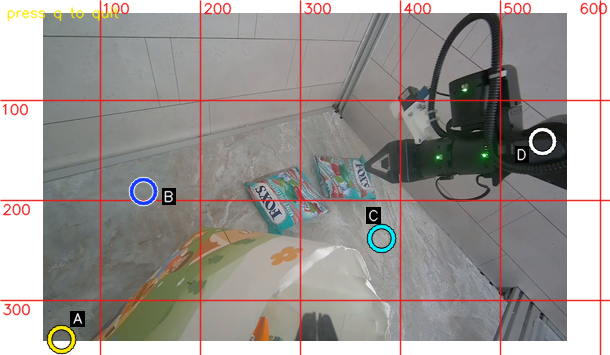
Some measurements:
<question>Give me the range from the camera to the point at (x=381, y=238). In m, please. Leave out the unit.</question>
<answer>0.530</answer>
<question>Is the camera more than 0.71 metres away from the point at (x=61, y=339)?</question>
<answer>no</answer>
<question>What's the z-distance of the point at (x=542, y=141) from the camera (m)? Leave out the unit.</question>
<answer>0.237</answer>
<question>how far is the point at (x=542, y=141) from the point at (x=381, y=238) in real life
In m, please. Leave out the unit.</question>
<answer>0.349</answer>
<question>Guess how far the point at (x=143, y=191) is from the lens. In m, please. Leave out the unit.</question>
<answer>0.432</answer>
